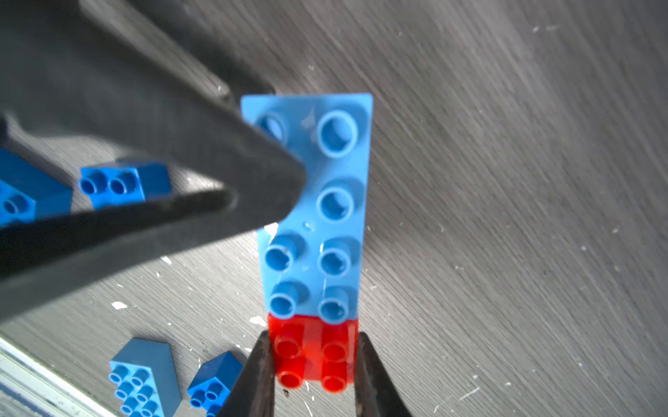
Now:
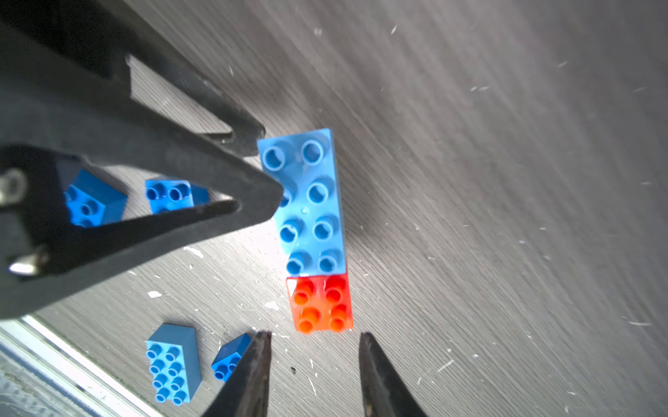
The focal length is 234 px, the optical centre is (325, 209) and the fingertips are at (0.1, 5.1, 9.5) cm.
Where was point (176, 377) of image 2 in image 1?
[148, 402]
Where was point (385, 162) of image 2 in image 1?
[402, 140]
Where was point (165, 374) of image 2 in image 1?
[135, 398]
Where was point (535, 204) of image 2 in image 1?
[609, 198]
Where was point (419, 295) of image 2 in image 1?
[441, 312]
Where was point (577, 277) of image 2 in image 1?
[655, 293]
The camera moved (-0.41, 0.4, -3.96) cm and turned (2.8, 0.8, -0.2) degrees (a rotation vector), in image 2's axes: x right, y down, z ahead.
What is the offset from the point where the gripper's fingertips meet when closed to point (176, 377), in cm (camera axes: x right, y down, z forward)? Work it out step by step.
Match in image 1: (148, 402)
Lens distortion: small
Corrected for the turn = (148, 402) rotated by (-2.8, -0.8, 0.2) degrees = (134, 424)
Disparity in y = 424 - 377 = 47 px
Pixels from centre = 424 - 209 = 215 px
Depth = (focal length * move down - pixels from centre * move ahead) / disparity = (234 * 0.4 - 215 * (-3.96)) / 47 = (93.6 - (-851.4)) / 47 = 945 / 47 = 20.1 cm
Right of the camera: about -12.8 cm
Down from the camera: about 13.5 cm
Offset = (right, down, depth) - fingertips = (-12.8, 13.5, 20.1) - (0.1, 5.1, 9.5) = (-12.9, 8.4, 10.6) cm
If I closed now, would that point be between the fingertips? no
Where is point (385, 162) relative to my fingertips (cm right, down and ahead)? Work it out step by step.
Match in image 1: (402, 140)
Lens distortion: small
Corrected for the turn = (402, 140) rotated by (-2.8, -0.8, 0.2) degrees = (398, 153)
Disparity in x = 398 - 385 = 13 px
Pixels from centre = 398 - 325 = 73 px
Depth = (focal length * move right - pixels from centre * move ahead) / disparity = (234 * (-0.41) - 73 * (-3.96)) / 13 = (-95.94 - (-289.08)) / 13 = 193.14 / 13 = 14.9 cm
Right of the camera: about 3.8 cm
Down from the camera: about -2.8 cm
Offset = (right, down, depth) - fingertips = (3.8, -2.8, 14.9) - (0.1, 5.1, 9.5) = (3.7, -7.9, 5.4) cm
If I closed now, would that point be between the fingertips? no
